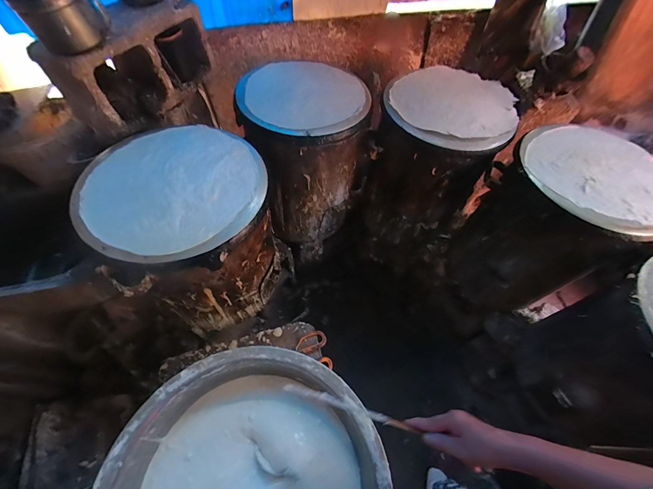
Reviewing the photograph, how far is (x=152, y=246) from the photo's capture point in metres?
0.538

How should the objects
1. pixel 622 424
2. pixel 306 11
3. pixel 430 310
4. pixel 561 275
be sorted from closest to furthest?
1. pixel 622 424
2. pixel 561 275
3. pixel 306 11
4. pixel 430 310

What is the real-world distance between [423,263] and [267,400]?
31.70 inches

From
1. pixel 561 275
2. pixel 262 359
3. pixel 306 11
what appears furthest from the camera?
pixel 306 11

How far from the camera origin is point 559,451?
0.355 m

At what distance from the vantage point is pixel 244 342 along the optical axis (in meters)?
0.796

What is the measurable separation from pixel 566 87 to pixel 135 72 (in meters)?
1.350

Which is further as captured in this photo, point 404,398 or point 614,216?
point 404,398

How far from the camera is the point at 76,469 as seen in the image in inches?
37.63

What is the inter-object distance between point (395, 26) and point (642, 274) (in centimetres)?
100.4

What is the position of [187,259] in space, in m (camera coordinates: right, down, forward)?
(-0.254, 0.028, 0.540)

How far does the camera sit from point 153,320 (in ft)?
3.212

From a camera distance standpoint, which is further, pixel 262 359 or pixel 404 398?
pixel 404 398

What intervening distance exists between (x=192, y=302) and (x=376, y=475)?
1.747ft

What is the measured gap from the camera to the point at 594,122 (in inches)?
40.95

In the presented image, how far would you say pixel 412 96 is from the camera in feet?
2.712

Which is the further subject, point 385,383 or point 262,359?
point 385,383

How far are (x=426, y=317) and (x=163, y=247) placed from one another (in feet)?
3.634

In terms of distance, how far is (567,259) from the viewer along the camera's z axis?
0.799 metres

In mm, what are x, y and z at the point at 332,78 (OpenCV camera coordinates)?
(17, -497, 886)

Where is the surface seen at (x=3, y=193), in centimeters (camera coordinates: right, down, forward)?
(-96.6, -15.3, 89.1)

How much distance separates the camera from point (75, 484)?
3.020 ft

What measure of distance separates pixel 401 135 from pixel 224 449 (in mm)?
869
